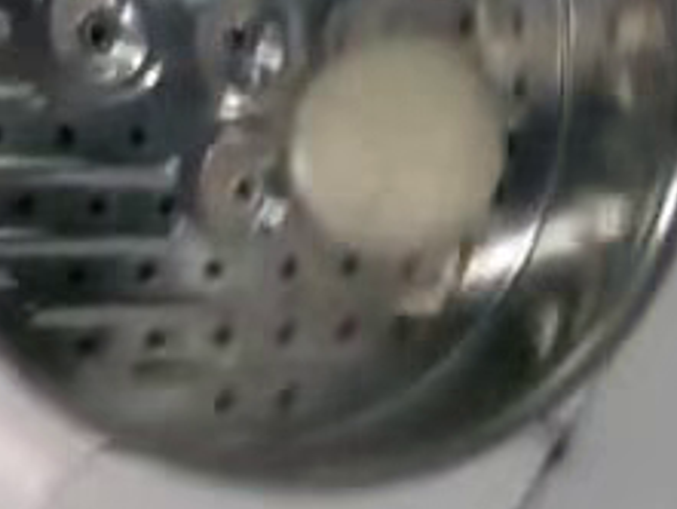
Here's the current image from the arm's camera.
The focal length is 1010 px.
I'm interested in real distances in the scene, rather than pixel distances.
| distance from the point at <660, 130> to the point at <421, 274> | 3.5 inches. |
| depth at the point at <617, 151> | 14.2 inches. |
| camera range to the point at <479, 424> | 13.5 inches. |
